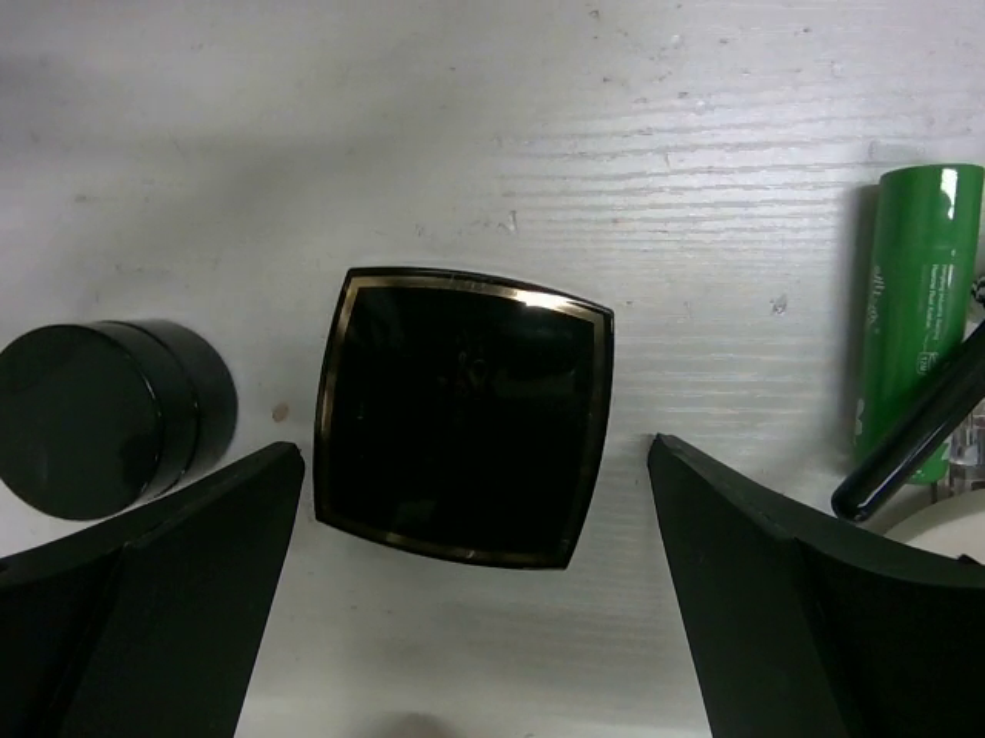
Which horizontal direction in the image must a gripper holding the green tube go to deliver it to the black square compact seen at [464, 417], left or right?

Left.

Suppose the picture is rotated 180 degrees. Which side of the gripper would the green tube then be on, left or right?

Left.

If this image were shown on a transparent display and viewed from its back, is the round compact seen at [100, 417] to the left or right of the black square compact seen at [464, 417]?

Right.

